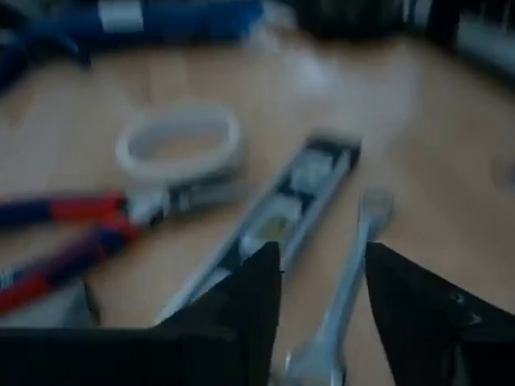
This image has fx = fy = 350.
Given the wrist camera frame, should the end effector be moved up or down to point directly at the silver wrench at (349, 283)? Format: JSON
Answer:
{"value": "down"}
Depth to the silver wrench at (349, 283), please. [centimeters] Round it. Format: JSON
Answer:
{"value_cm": 19}
